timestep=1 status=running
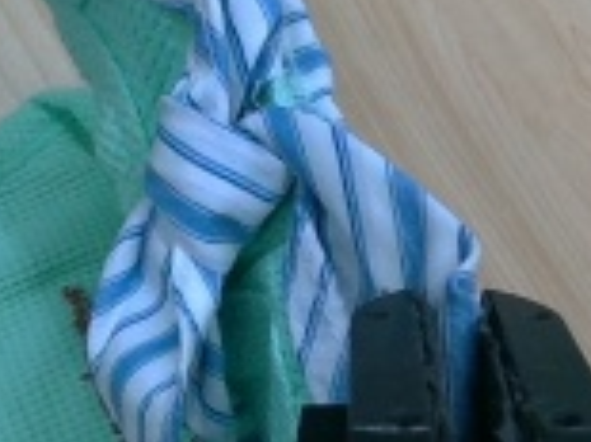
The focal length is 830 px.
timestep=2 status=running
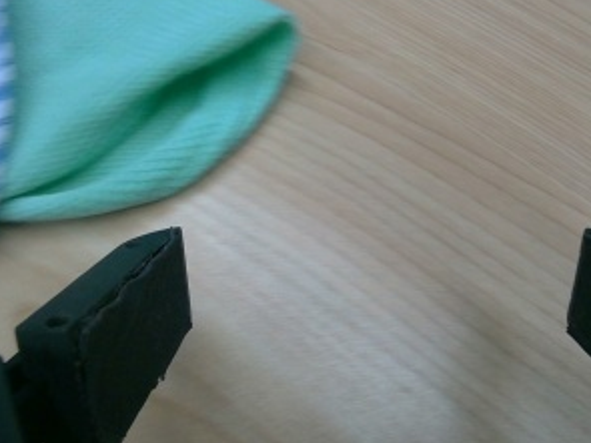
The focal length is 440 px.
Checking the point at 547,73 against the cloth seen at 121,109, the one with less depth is the cloth seen at 121,109.
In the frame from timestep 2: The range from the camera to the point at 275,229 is 13.0 cm.
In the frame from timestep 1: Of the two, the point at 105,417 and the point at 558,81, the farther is the point at 558,81.
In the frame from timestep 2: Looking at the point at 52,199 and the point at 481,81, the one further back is the point at 481,81.
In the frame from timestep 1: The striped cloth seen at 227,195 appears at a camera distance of 9.9 cm.
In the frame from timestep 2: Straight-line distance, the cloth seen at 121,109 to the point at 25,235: 4.5 cm.
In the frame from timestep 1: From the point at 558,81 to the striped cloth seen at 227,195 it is 21.8 cm.
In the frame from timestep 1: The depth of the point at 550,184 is 26.4 cm.
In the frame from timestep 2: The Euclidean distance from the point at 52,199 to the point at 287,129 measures 7.1 cm.
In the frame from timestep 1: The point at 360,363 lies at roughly 7.8 cm from the camera.
